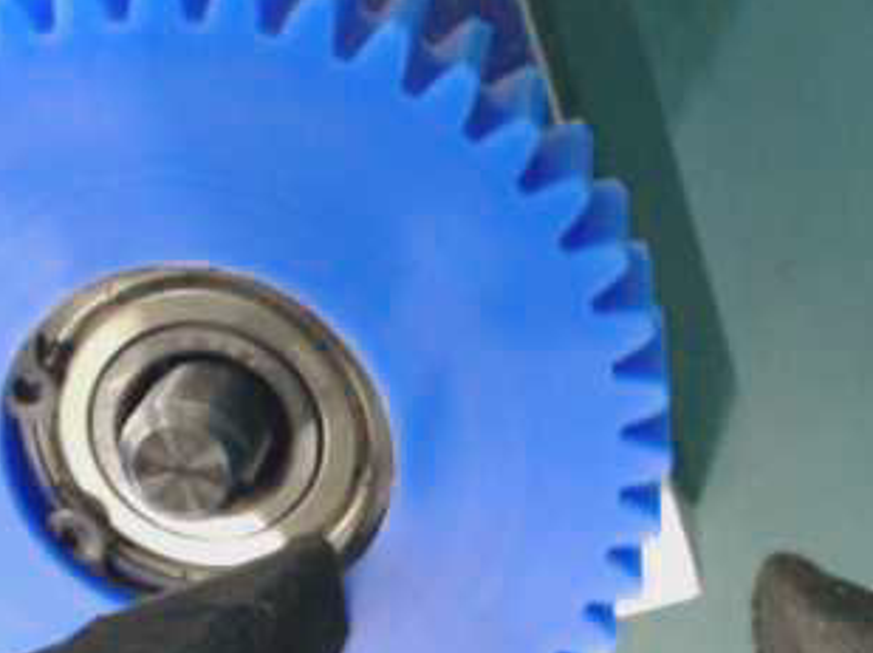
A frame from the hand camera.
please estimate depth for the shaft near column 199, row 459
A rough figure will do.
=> ~6 in
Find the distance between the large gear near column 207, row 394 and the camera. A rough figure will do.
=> ~6 in
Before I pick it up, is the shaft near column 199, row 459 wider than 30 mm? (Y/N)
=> N
